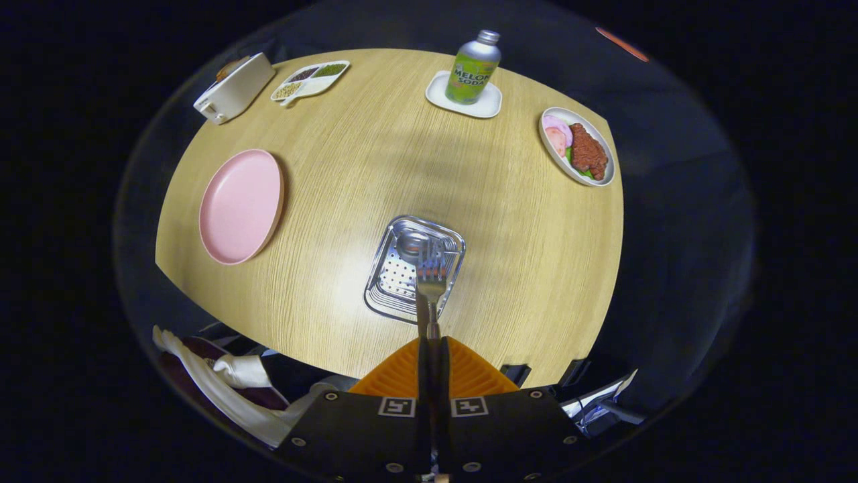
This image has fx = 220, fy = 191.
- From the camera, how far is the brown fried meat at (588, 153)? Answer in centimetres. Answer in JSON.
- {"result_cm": 29.3}
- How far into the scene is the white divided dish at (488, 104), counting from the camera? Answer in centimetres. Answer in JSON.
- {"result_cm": 30.4}
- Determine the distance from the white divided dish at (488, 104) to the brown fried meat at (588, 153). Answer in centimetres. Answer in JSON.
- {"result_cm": 20.9}
